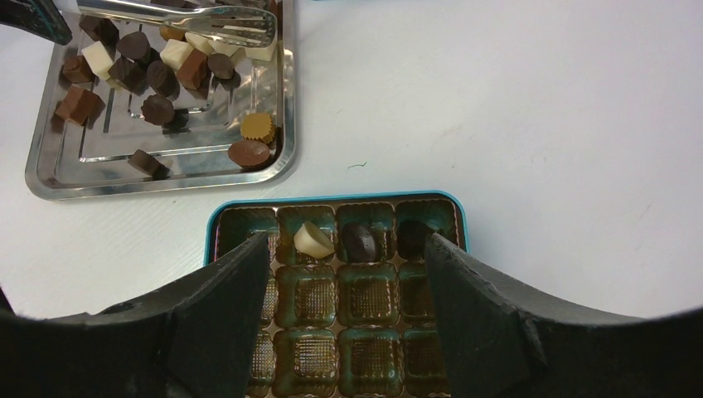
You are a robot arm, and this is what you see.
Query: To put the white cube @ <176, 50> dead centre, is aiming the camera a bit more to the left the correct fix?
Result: Yes
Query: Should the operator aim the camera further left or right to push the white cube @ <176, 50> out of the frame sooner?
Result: Right
